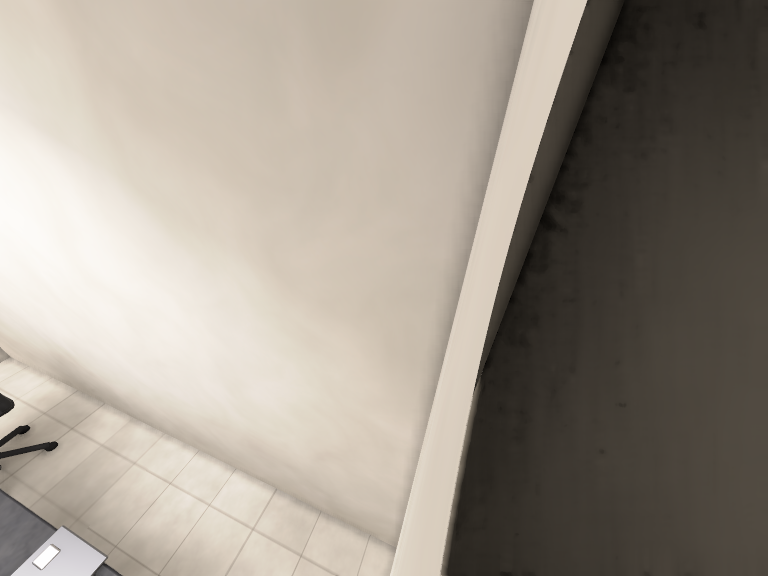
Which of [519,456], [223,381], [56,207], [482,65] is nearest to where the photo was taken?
[519,456]

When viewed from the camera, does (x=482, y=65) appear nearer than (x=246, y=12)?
Yes

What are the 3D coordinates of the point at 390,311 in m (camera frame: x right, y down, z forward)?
(0.013, 0.049, 0.580)

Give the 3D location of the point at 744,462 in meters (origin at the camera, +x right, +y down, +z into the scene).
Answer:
(0.097, 0.047, 0.075)

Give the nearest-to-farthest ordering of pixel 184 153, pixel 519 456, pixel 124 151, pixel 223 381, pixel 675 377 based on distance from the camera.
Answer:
pixel 675 377 → pixel 519 456 → pixel 184 153 → pixel 124 151 → pixel 223 381

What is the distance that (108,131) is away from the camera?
1.908 ft

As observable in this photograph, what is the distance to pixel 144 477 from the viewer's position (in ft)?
5.514

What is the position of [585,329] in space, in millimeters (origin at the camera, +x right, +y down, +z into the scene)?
(131, 27, 181)

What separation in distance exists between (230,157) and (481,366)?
0.629m

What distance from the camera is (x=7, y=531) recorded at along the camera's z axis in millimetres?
909

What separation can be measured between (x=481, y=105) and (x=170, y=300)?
3.244 feet

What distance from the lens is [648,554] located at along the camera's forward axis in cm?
9.7

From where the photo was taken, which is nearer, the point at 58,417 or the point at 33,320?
the point at 33,320

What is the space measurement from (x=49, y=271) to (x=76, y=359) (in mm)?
912

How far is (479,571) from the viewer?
0.275 meters

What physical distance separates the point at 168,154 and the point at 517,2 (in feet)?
2.067

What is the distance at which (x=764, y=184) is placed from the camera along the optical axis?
88 millimetres

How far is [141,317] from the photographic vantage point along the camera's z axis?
40.18 inches

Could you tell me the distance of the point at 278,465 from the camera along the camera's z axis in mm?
1408

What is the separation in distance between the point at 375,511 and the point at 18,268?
1.869 m

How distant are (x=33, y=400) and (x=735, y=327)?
3406mm

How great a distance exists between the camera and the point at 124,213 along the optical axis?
71.6 centimetres

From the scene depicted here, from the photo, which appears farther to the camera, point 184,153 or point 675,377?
point 184,153
